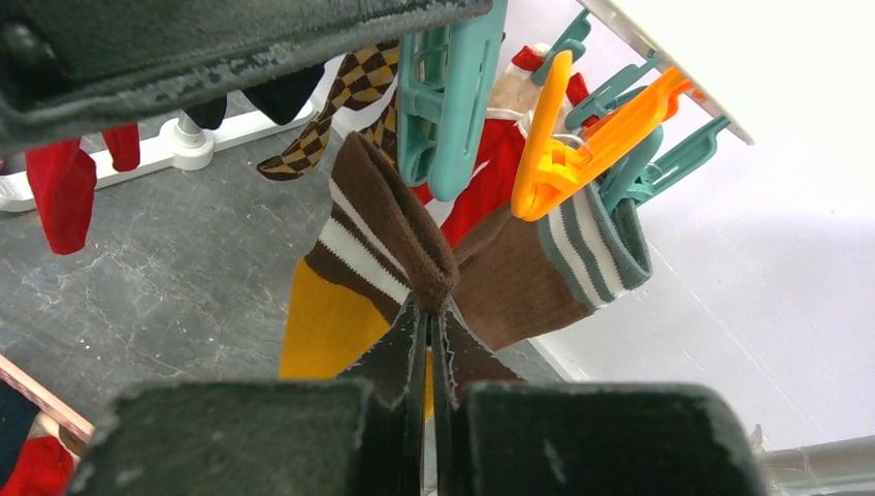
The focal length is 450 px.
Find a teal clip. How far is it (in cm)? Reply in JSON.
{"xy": [448, 64], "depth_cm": 9.7}
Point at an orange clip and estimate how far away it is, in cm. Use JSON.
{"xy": [560, 167], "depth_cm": 14.2}
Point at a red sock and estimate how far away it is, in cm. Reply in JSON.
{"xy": [43, 467], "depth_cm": 32.0}
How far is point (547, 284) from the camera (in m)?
0.244
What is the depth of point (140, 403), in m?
0.034
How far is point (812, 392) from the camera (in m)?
0.523
